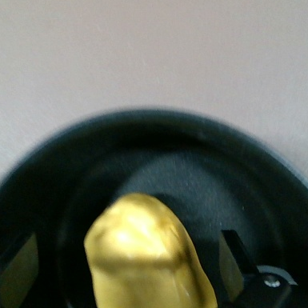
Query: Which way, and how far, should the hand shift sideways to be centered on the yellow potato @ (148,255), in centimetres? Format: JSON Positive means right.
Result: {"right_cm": 1}
